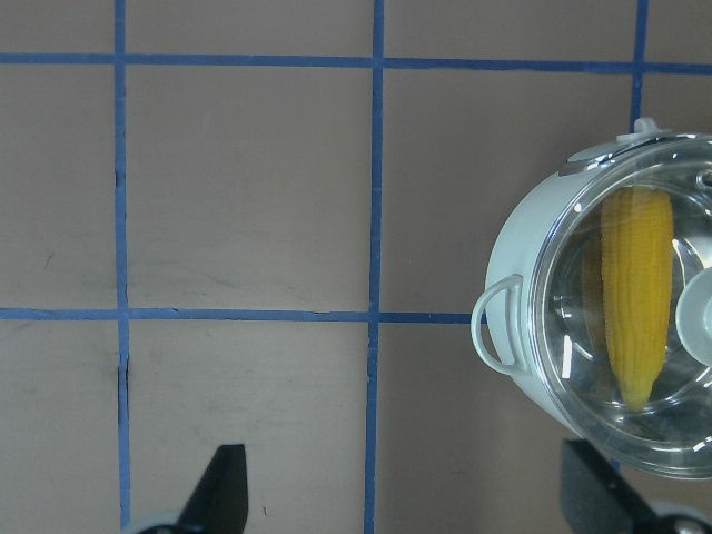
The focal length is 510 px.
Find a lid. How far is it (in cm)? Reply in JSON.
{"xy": [629, 244], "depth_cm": 39.7}
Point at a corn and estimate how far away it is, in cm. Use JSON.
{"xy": [636, 214], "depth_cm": 39.4}
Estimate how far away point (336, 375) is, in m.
0.493
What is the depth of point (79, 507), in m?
0.501
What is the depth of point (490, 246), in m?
0.486
